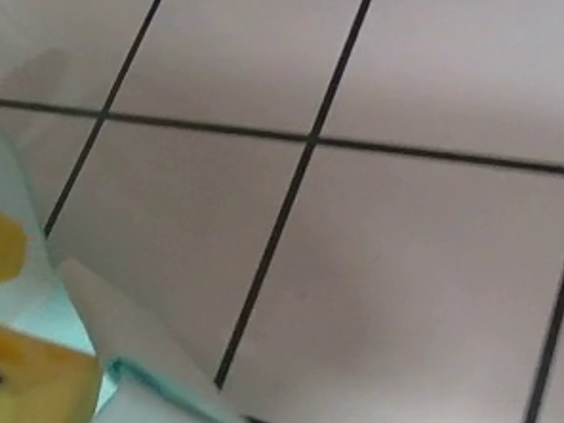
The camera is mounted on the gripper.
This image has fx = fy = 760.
farther from camera: pixel (x=237, y=166) than pixel (x=563, y=345)?
yes
In terms of depth, which comes first from the camera: pixel (x=326, y=73) or pixel (x=443, y=349)?
pixel (x=443, y=349)
Tell me the distance between the camera and pixel (x=494, y=261). Use centimetres.
approx. 22.1 centimetres
What's nearer the camera in this picture, pixel (x=408, y=414) or pixel (x=100, y=120)?
pixel (x=408, y=414)
how far apart pixel (x=100, y=120) and pixel (x=408, y=414)
Use centimetres.
approx. 18.4 centimetres
